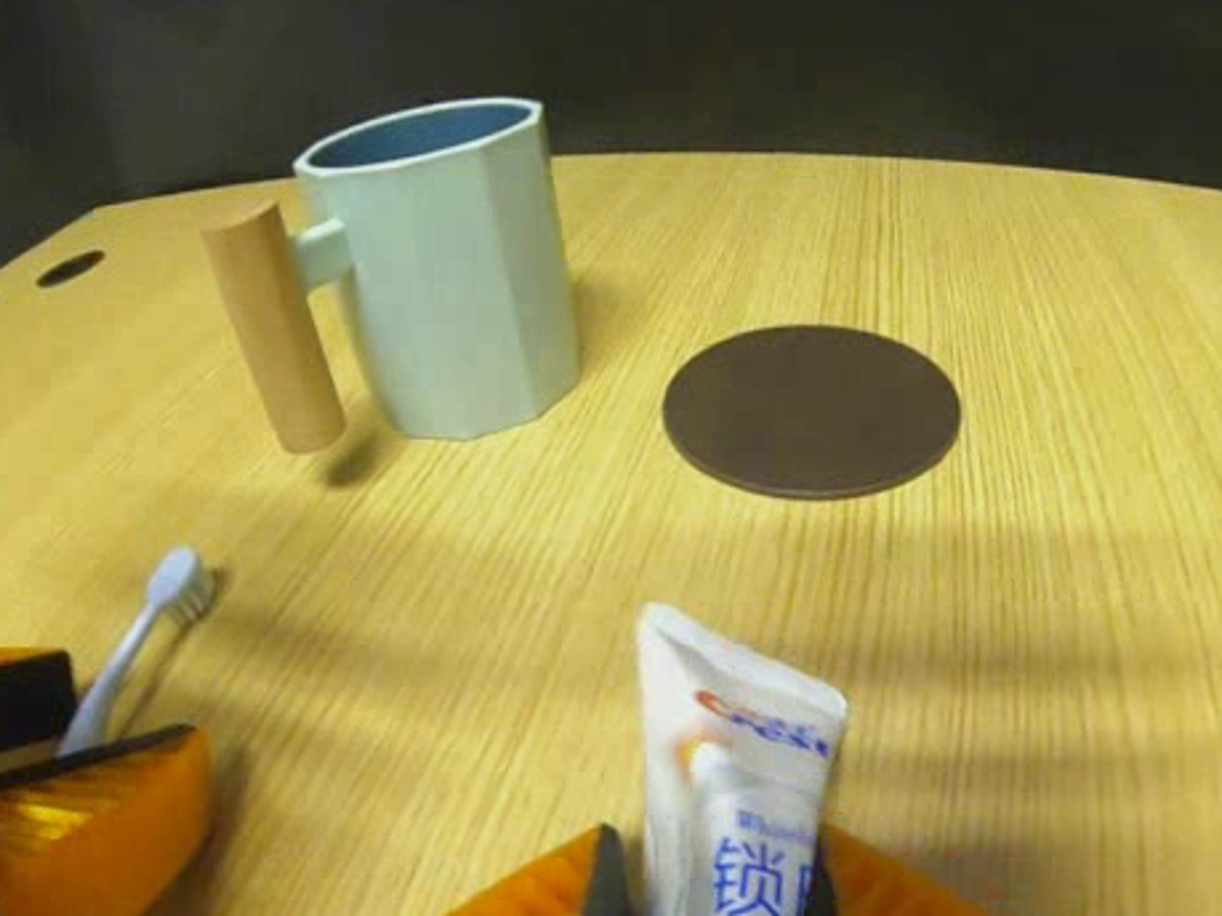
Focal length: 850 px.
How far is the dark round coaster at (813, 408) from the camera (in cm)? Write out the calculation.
True span ≈ 8.5 cm
Edges: (664, 411), (959, 411)
Span in the image = 959 - 664 = 295 px
Distance from the camera = focal length · true span / span in the image = 850 · 8.5 / 295 = 24.5 cm
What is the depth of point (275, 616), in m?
0.194
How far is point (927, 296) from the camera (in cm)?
29.0
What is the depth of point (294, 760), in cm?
16.0
